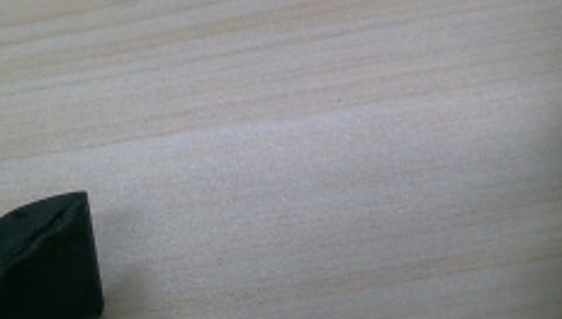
the surface at (205, 13) distance to camera = 13.0 cm
the surface at (40, 174) camera depth = 11.1 cm
the surface at (412, 249) camera range = 9.8 cm
depth difference (the surface at (465, 8) farther than the surface at (23, 276)) = 6.0 cm
depth to the surface at (446, 57) = 12.0 cm
sensor-to-surface at (431, 62) distance = 12.0 cm
d(the surface at (23, 276), the surface at (446, 57)) = 9.6 cm
3D distance between the surface at (465, 8) and the surface at (205, 13) = 6.3 cm
